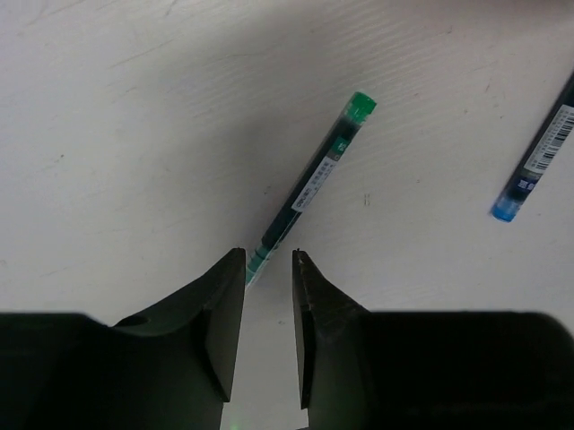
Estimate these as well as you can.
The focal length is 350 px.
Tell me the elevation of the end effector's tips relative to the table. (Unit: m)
0.033

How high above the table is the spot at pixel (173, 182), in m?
0.000

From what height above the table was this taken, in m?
0.149

